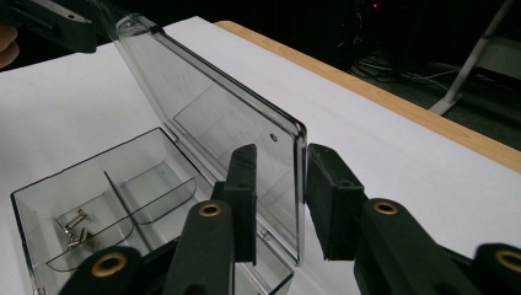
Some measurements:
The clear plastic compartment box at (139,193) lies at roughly 0.254m from the camera.
